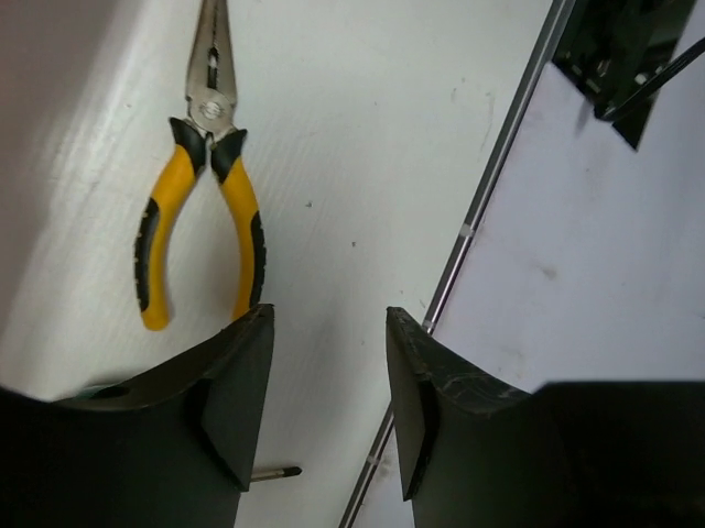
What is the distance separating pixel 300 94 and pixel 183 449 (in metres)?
0.19

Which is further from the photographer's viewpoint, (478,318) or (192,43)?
(478,318)

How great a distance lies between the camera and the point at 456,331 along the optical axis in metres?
0.29

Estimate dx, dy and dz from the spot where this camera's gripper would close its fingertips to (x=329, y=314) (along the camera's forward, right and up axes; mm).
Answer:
(100, -3, -10)

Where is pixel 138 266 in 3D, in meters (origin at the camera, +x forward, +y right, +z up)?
(0.191, -0.092, 0.001)

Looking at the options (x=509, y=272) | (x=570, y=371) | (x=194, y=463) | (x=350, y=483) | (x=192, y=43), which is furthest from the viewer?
(x=570, y=371)

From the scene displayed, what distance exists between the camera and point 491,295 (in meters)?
0.30

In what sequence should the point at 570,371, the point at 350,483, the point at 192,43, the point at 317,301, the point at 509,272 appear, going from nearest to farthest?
the point at 192,43, the point at 317,301, the point at 350,483, the point at 509,272, the point at 570,371

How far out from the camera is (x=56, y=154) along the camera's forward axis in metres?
0.18

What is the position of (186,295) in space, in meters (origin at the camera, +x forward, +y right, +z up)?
(0.213, -0.078, -0.013)

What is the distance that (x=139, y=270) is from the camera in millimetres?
192

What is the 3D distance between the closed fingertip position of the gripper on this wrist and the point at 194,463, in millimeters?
78

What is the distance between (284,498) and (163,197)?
18.6 centimetres

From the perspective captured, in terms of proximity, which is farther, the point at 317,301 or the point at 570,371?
the point at 570,371

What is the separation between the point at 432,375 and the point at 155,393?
0.05 meters

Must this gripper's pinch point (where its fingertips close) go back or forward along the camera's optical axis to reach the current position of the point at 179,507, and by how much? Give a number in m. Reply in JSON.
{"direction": "back", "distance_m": 0.076}

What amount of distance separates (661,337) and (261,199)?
0.39 metres

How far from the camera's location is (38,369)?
0.627 ft

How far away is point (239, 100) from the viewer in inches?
8.26

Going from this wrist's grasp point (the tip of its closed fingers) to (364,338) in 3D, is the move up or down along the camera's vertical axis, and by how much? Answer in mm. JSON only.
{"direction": "down", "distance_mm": 26}

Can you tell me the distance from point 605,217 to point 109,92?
34.6cm

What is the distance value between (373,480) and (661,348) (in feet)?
1.02

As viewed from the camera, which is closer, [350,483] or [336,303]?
[336,303]

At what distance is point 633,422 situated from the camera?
0.03 m

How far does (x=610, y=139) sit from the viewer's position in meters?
0.33

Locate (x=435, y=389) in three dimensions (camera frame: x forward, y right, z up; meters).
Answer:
(0.077, 0.016, -0.022)

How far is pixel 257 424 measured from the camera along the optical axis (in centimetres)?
12.8
